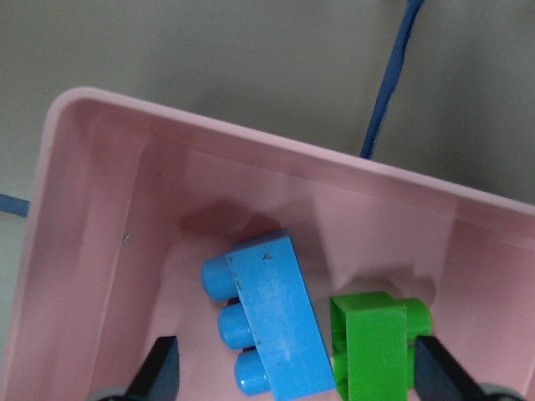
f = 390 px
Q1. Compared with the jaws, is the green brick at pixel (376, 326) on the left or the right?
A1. The answer is right.

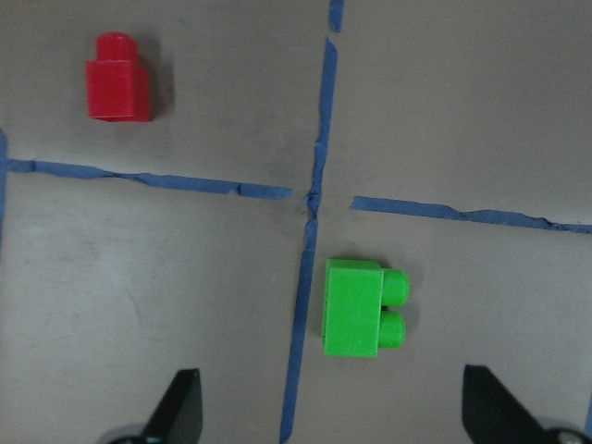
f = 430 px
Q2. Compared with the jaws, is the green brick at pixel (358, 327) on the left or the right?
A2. The answer is right.

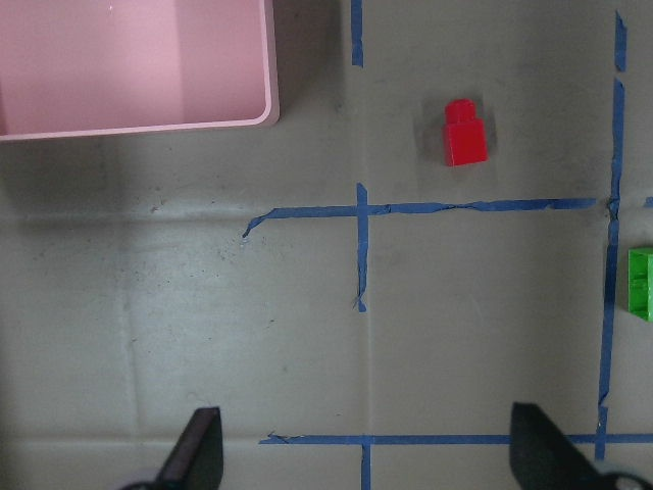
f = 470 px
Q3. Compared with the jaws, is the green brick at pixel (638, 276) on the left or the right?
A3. The answer is right.

